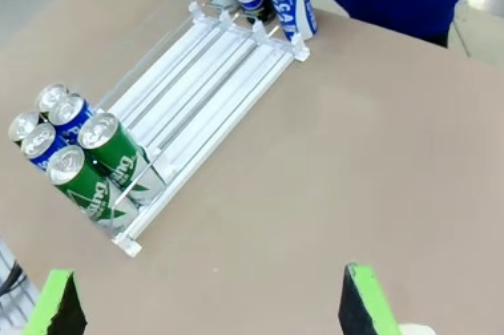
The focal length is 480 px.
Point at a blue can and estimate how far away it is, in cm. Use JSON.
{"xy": [41, 142], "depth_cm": 55.7}
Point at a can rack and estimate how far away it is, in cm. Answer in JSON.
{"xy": [181, 112], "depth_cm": 70.2}
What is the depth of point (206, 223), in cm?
57.9
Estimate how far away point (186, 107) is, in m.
0.70
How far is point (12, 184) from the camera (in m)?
0.76
